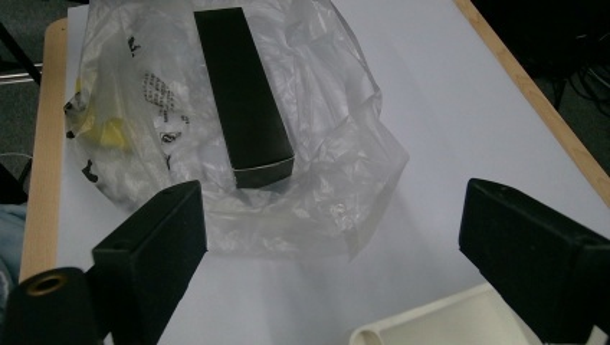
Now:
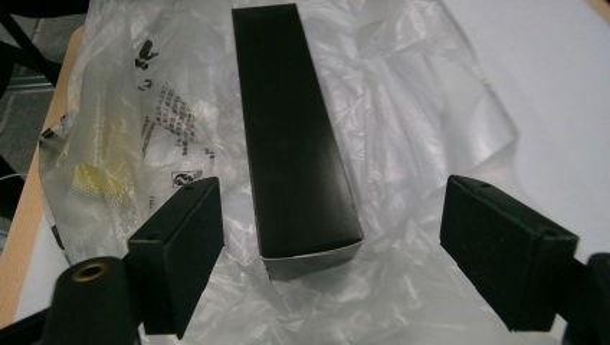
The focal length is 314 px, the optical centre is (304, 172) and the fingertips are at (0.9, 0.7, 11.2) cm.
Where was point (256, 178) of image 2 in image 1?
[225, 128]
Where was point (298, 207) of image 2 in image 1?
[254, 140]
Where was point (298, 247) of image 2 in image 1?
[255, 162]
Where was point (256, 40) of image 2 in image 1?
[215, 35]
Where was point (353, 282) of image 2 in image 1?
[291, 187]
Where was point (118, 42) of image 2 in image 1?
[116, 38]
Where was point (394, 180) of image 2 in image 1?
[319, 130]
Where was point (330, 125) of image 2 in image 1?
[272, 96]
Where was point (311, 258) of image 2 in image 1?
[264, 168]
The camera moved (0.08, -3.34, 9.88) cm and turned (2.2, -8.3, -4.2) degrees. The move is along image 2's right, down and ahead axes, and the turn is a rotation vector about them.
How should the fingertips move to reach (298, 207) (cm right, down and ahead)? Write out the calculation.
Match in image 1: (254, 140)
Lens distortion: small
With the camera's turn undone = (254, 140) rotated by (-2.2, 8.3, 4.2) degrees = (302, 151)
Parallax in y = 151 - 207 = -56 px
Pixels from centre = 151 - 172 = -21 px
Depth = (focal length * move down - pixels from centre * move ahead) / parallax = (314 * (-3.34) - (-21) * 9.88) / (-56) = (-1048.76 - (-207.48)) / (-56) = -841.28 / (-56) = 15.0 cm
Right of the camera = (x - centre x) * depth / focal length = (298 - 304) * 15.0 / 314 = -0.3 cm
Down from the camera = (y - centre y) * depth / focal length = (207 - 172) * 15.0 / 314 = 1.7 cm
From the fingertips = (right, down, depth) - fingertips = (-0.3, 1.7, 15.0) - (0.9, 0.7, 11.2) = (-1.2, 1.0, 3.8) cm
Between the fingers? no
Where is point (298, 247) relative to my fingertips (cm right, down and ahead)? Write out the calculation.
Match in image 1: (255, 162)
Lens distortion: small
With the camera's turn undone = (255, 162) rotated by (-2.2, 8.3, 4.2) degrees = (301, 172)
Parallax in y = 172 - 247 = -75 px
Pixels from centre = 172 - 172 = 0 px
Depth = (focal length * move down - pixels from centre * move ahead) / parallax = (314 * (-3.34) - 0 * 9.88) / (-75) = (-1048.76 - 0) / (-75) = -1048.76 / (-75) = 14.0 cm
Right of the camera = (x - centre x) * depth / focal length = (298 - 304) * 14.0 / 314 = -0.3 cm
Down from the camera = (y - centre y) * depth / focal length = (247 - 172) * 14.0 / 314 = 3.3 cm
From the fingertips = (right, down, depth) - fingertips = (-0.3, 3.3, 14.0) - (0.9, 0.7, 11.2) = (-1.2, 2.6, 2.8) cm
Between the fingers? no
